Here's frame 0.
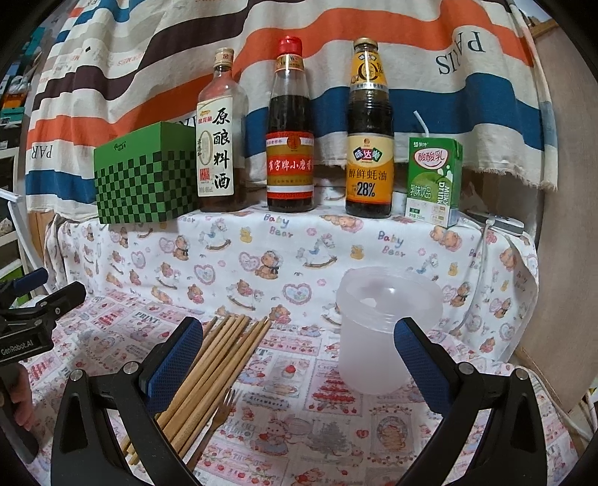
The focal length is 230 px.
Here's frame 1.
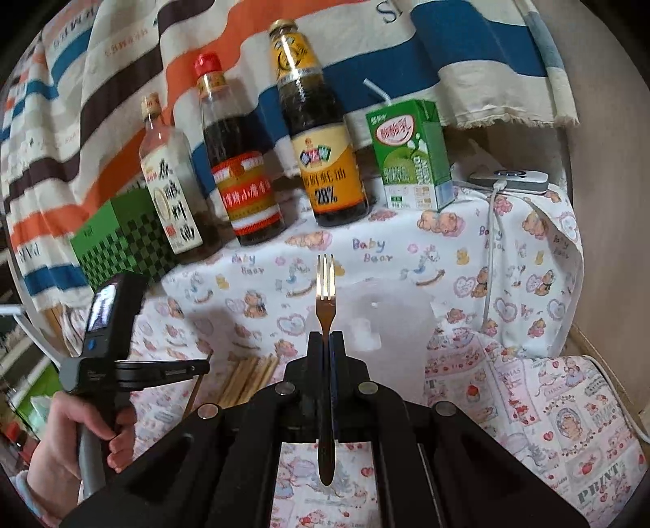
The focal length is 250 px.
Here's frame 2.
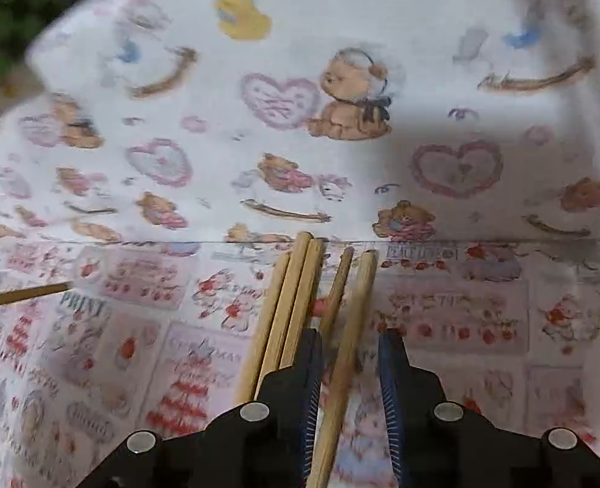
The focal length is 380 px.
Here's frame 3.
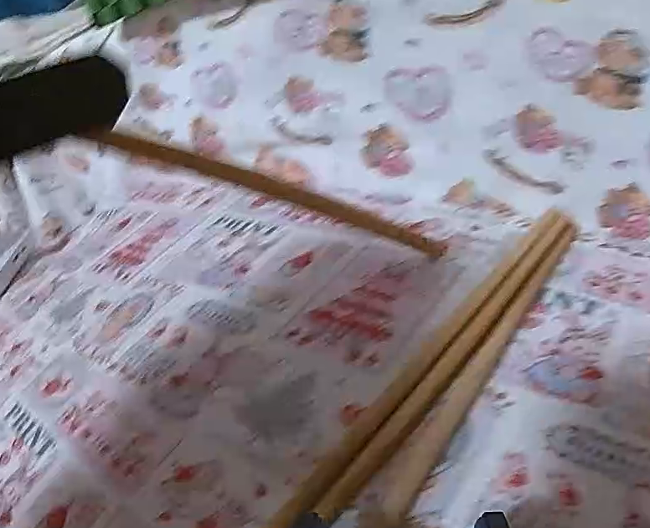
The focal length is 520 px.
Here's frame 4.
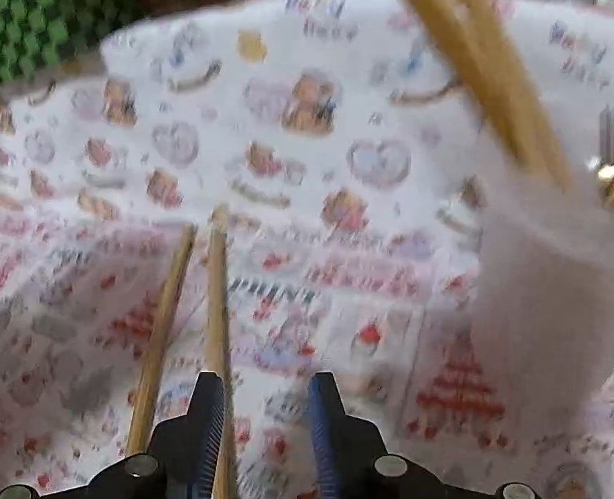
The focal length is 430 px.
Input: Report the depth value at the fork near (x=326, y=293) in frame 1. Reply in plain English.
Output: Maybe 0.120 meters.
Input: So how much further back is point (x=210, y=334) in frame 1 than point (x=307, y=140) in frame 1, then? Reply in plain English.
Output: Something like 0.107 meters.
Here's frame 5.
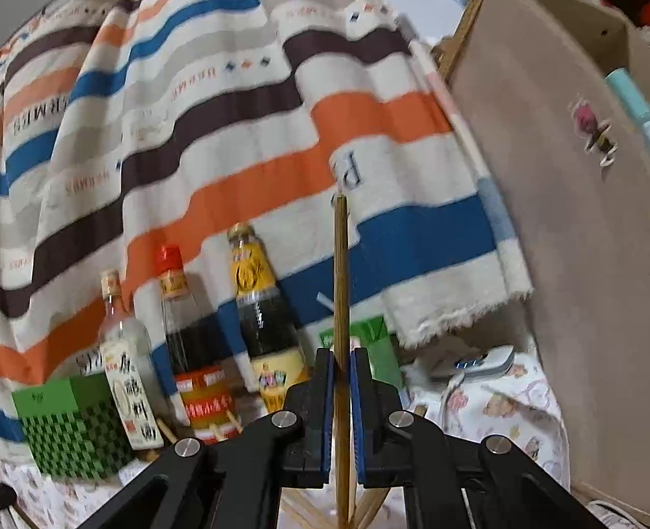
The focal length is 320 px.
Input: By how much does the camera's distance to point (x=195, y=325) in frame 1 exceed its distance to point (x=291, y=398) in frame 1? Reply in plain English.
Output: Roughly 0.239 meters.
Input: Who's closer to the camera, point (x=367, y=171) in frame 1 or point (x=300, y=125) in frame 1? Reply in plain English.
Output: Going with point (x=300, y=125) in frame 1.
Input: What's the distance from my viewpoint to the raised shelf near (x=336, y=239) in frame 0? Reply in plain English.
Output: I'd estimate 0.256 meters.
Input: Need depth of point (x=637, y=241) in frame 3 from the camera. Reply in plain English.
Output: That's 0.220 meters.
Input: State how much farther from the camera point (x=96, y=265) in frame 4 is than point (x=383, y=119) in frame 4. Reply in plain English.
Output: By about 0.061 meters.
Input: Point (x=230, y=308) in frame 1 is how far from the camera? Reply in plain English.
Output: 0.290 meters.
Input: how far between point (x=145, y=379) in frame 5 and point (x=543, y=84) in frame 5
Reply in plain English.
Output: ~0.507 meters
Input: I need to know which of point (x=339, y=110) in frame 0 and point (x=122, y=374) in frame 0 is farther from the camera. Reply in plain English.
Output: Point (x=339, y=110) in frame 0 is further away.
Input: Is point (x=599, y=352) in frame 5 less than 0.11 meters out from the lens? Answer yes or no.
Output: No.
